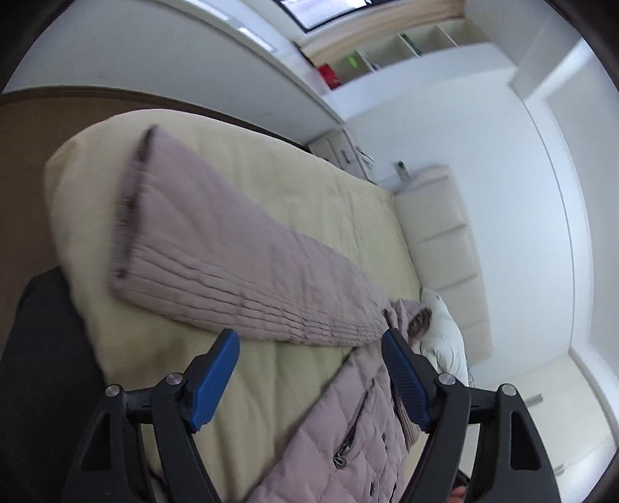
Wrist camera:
What is the distance between the camera and pixel (363, 240) in m? Number only.
0.69

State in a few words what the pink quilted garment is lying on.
On the bed

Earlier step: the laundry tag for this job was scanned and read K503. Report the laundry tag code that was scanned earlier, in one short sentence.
The scanned laundry tag code was K503.

From this vantage point, how far off is the bed at (309, 216) in m? Number only.
0.39

How far is pixel (357, 149) from me, looking through this camera in m? Number only.
1.87

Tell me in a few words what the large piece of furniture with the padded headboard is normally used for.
Sleeping or resting

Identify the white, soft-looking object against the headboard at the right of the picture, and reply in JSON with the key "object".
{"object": "pillow"}

